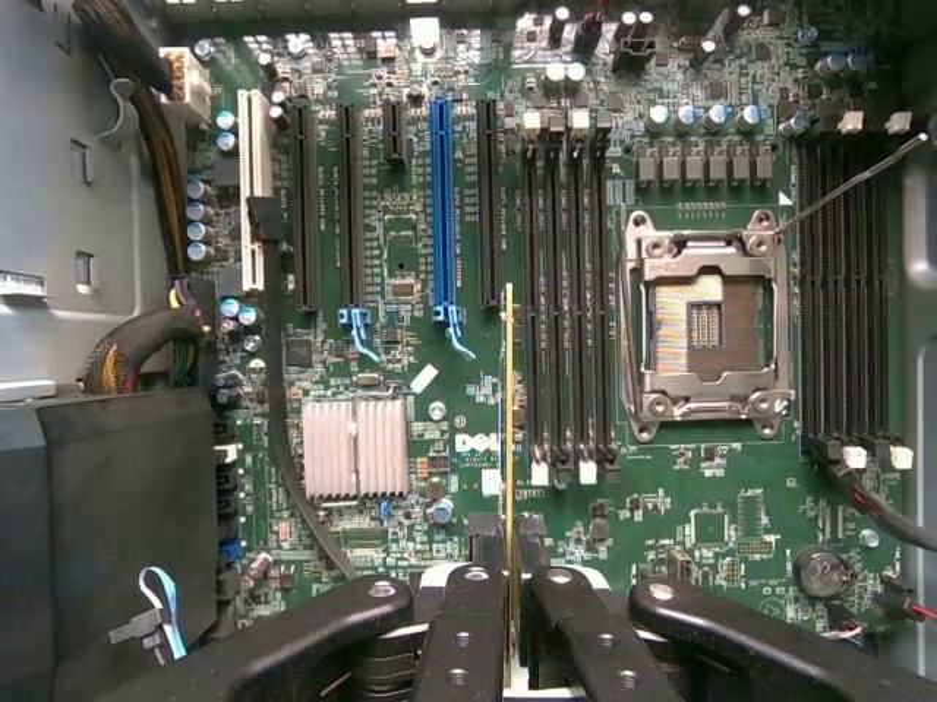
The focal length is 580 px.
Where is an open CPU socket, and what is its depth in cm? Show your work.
Location: (710, 322)
Opposite edges: (702, 231), (707, 418)
Span in the image = √((707 - 702)² + (418 - 231)²) = 187 px
Real span ≈ 8.4 cm
Distance from the camera = focal length · real span / span in the image = 580 · 8.4 / 187 = 26.1 cm
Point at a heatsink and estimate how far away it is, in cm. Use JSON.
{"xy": [353, 446], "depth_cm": 25.6}
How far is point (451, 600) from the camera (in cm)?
9.9
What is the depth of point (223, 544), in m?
0.26
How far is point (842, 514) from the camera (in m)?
0.27
